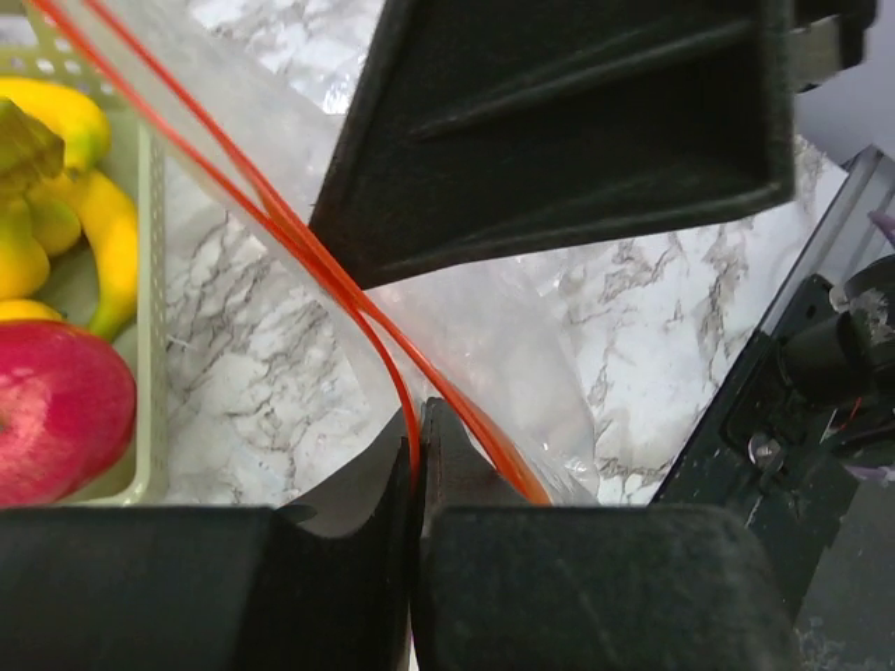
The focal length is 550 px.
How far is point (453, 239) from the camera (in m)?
0.10
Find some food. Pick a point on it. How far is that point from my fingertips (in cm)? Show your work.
Where the fingertips would meet: pixel (425, 411), depth ≈ 14.9 cm
Food: pixel (66, 385), depth ≈ 20.8 cm
Ahead = object depth - fingertip depth = 20.8 - 14.9 = 5.9 cm
Right of the fingertips ≈ -14.1 cm
Down from the fingertips ≈ -0.2 cm
Distance = √(ahead² + right² + down²) = √(5.9² + (-14.1)² + (-0.2)²) = 15.3 cm
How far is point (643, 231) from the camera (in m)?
0.08
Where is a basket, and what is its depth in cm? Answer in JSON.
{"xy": [144, 464], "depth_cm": 23.4}
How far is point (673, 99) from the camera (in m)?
0.08
